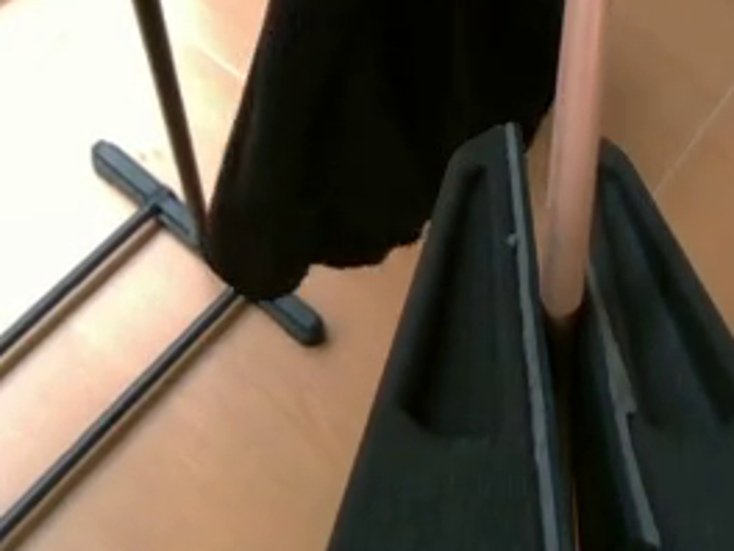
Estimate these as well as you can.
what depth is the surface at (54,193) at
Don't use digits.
One hundred twenty-six centimetres.
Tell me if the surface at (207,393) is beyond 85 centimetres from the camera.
Yep.
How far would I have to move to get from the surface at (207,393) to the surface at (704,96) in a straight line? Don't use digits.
Eighty-six centimetres.
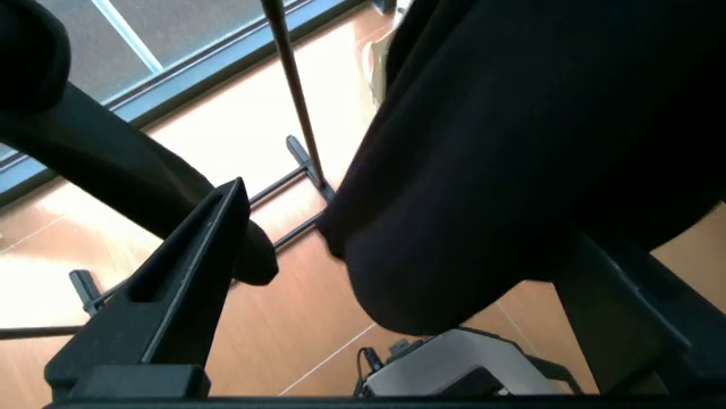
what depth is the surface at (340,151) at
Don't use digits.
One hundred twenty-two centimetres.
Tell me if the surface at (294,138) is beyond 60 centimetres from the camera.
Yep.
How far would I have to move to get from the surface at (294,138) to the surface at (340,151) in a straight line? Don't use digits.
Sixteen centimetres.
